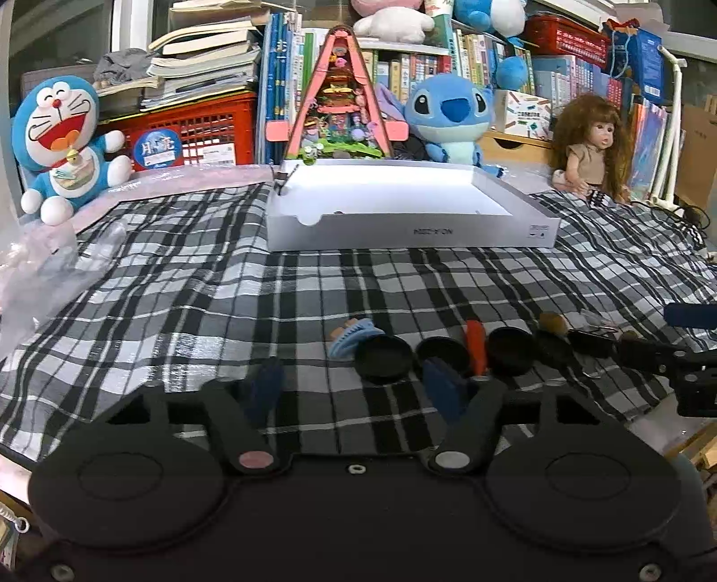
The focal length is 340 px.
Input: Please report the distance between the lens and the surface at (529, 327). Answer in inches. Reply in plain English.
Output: The estimated depth of the surface at (529, 327) from the camera is 8.3 in.
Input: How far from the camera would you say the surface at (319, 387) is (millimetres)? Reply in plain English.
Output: Along the camera's viewing axis, the surface at (319, 387) is 168 mm out.
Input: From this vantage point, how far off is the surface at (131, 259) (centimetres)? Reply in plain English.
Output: From where the picture was taken, the surface at (131, 259) is about 26.5 cm away.
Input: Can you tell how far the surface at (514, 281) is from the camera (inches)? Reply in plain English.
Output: Relative to the camera, the surface at (514, 281) sits at a depth of 10.3 in.
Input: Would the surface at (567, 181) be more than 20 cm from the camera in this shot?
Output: yes
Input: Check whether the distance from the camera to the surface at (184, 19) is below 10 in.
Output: no
